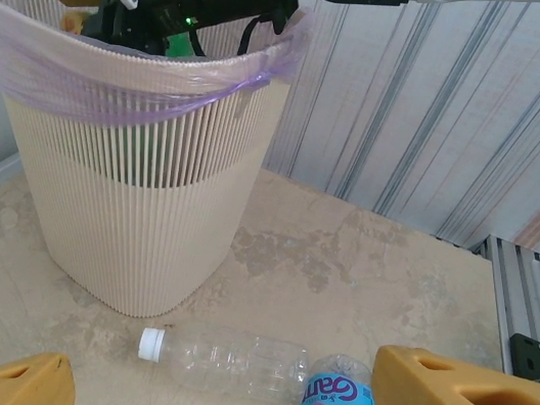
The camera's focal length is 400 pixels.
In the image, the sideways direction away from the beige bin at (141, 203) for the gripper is right.
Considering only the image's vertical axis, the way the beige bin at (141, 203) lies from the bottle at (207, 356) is up.
